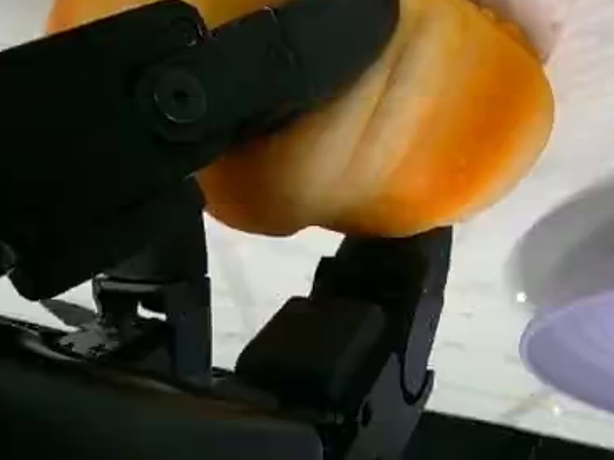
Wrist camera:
Comparing pixel [465, 427] and pixel [494, 301], the smaller distance from the camera belongs to pixel [494, 301].
The difference in camera distance, pixel [603, 246] minus pixel [529, 71], is 7.3 cm.
From where the picture was taken, pixel [512, 91] is about 11.8 cm away.
